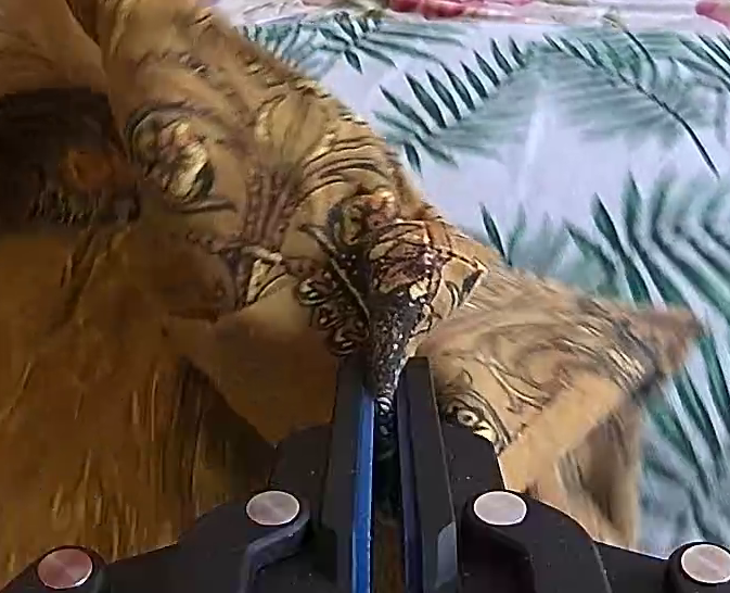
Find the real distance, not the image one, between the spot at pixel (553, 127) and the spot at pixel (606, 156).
24 mm
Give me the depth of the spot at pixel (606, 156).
221 mm
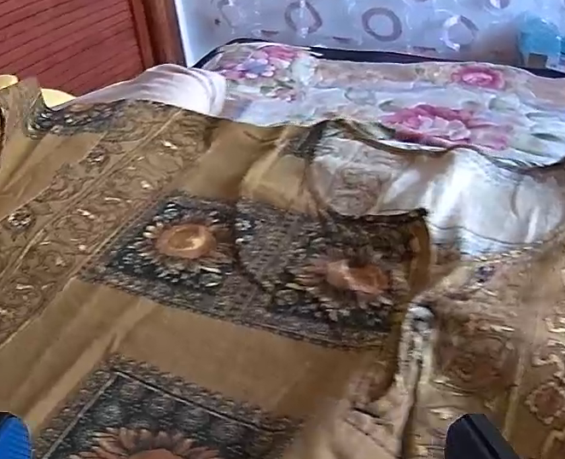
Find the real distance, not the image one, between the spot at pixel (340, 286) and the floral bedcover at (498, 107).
990 mm
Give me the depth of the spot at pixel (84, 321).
276 mm
